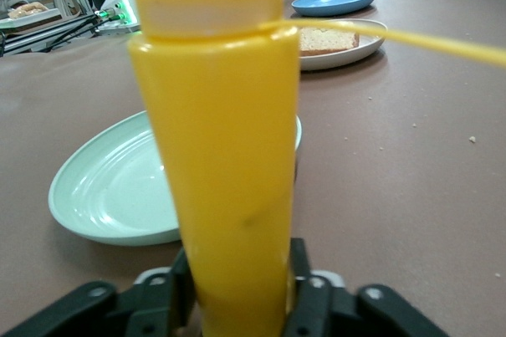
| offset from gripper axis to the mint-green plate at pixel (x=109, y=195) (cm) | 11.5 left and 0.4 up |
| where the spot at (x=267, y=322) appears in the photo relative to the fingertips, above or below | below |
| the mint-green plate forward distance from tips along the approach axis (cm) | 9.2 |
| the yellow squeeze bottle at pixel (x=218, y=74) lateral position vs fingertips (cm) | 0.1 left |
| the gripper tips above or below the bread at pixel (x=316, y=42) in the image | below |
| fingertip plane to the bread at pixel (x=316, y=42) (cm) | 32.7 |
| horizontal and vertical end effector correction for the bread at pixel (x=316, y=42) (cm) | 8.2 right and 16.2 up |
